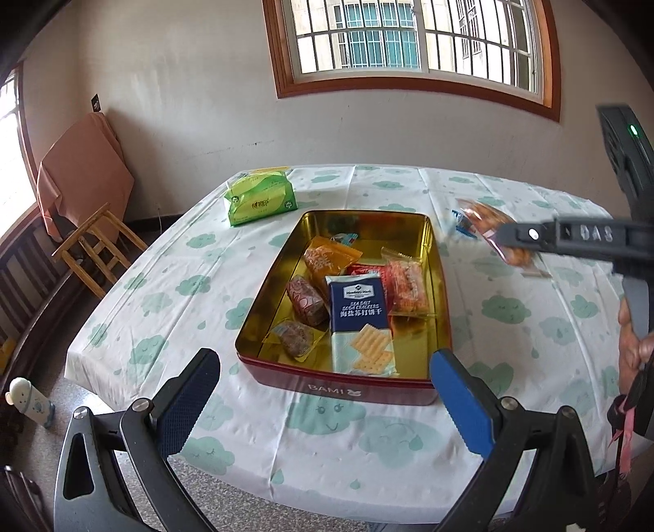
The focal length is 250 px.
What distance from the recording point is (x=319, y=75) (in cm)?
103.6

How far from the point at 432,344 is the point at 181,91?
72.90 inches

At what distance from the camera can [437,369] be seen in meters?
0.099

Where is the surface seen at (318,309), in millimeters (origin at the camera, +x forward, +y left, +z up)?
(248, 7, -31)

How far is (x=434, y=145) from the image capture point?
1064mm

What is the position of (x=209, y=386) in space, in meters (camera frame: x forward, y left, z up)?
(0.092, 0.049, -0.046)

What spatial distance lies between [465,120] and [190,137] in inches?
65.22

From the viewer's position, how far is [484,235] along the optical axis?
0.180m

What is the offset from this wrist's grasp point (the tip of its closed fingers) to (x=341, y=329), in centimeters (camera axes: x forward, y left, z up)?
(9.7, -1.4, -1.2)

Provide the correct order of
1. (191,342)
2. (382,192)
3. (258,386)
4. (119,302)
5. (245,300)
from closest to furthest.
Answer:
(258,386) → (191,342) → (245,300) → (119,302) → (382,192)

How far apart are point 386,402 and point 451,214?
36.0 centimetres

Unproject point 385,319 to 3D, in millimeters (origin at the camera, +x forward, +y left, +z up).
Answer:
(230, -56, -39)

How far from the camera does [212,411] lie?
0.200m

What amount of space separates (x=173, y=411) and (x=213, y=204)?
0.587m

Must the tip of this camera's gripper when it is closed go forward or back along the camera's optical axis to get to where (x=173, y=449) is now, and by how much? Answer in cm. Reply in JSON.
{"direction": "back", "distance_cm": 7.2}

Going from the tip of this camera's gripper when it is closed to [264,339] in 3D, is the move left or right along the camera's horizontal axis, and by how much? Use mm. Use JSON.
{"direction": "left", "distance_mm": 63}

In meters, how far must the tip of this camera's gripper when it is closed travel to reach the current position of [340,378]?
0.056

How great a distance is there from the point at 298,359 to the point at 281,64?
1.410m

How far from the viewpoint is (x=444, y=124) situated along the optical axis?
97.4 centimetres

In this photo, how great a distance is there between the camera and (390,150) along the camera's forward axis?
1.149m

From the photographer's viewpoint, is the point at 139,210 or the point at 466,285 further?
the point at 139,210

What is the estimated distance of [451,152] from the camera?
1.059m

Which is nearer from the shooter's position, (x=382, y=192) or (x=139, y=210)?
(x=382, y=192)

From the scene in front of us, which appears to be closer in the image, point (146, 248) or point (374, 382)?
point (374, 382)

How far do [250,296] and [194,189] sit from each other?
169.1 cm

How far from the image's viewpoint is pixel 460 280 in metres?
0.289

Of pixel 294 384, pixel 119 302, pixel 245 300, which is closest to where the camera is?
pixel 294 384
